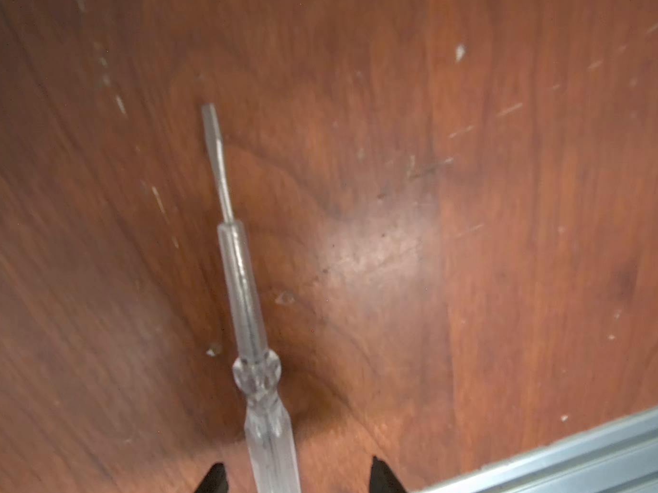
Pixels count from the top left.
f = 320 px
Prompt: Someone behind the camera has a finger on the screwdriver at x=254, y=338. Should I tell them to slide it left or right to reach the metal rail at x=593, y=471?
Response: right

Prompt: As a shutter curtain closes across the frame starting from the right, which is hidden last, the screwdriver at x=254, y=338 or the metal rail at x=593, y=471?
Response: the screwdriver

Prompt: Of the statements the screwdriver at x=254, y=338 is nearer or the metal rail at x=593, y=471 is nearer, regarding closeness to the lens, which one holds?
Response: the screwdriver is nearer

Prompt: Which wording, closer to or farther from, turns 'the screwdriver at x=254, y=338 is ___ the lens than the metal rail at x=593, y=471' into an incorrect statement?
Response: farther from

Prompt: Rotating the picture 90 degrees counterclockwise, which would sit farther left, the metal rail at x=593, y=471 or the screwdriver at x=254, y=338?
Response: the screwdriver

